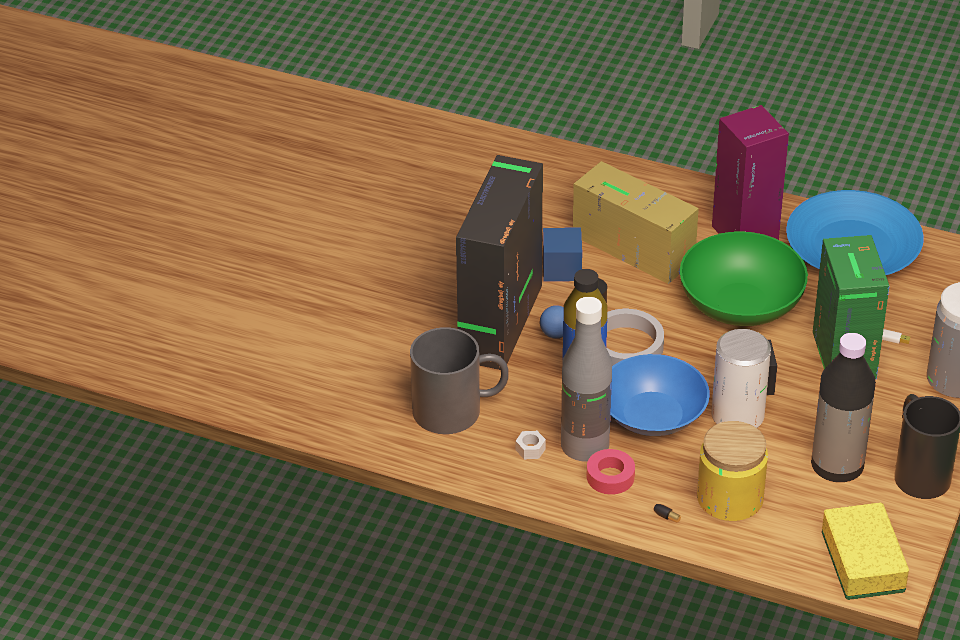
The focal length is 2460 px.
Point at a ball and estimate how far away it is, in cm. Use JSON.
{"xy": [552, 321], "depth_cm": 315.2}
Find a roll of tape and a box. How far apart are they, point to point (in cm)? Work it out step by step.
Roll of tape: at (608, 481), depth ≈ 296.4 cm
Box: at (850, 297), depth ≈ 301.7 cm
Gap in the image plane ≈ 37.4 cm
Depth gap = 301.7 - 296.4 = 5.3 cm
Distance = sqrt(gap in the image plane^2 + depth gap^2) = sqrt(37.4^2 + 5.3^2) = 37.8 cm
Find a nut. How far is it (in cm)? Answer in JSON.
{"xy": [530, 450], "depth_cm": 301.0}
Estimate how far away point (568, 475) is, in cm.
299.9
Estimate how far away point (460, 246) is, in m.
3.02
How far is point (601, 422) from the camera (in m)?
2.98
